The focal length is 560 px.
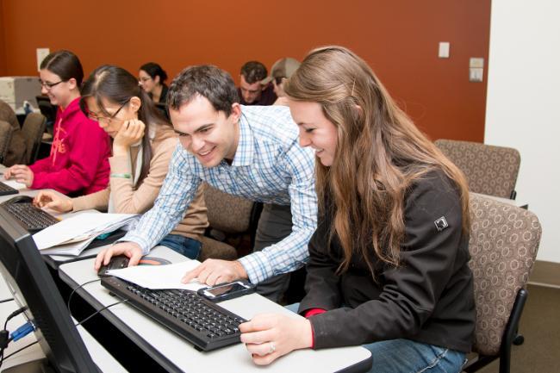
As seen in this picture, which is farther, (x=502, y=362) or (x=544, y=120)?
(x=544, y=120)

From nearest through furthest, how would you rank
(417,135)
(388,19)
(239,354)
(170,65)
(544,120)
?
(239,354), (417,135), (544,120), (388,19), (170,65)

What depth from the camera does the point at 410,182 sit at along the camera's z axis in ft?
4.00

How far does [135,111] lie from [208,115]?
68 cm

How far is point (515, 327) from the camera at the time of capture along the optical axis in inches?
53.7

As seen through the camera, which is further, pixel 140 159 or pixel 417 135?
pixel 140 159

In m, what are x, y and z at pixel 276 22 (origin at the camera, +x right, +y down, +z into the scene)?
(-0.03, -1.53, 5.27)

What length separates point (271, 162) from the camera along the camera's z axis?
177cm

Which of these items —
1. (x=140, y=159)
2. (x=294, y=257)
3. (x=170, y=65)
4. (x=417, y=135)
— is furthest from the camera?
(x=170, y=65)

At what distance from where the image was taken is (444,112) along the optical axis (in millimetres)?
4383

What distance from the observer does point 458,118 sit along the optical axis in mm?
4320

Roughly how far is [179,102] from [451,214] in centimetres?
84

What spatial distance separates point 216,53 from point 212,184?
13.6 feet

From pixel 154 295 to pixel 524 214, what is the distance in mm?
906

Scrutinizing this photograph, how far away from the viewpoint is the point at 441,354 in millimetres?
1278

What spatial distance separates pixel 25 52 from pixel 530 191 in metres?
6.73

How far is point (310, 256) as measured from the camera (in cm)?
153

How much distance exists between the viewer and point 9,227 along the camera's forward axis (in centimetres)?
82

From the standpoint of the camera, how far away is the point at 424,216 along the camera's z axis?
119 centimetres

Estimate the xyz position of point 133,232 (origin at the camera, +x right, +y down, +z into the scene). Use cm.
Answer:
(-45, 14, 173)

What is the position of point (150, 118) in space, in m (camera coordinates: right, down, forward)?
(-0.51, -0.27, 2.22)

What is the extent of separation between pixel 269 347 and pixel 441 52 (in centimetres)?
376

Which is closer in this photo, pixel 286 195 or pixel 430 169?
pixel 430 169
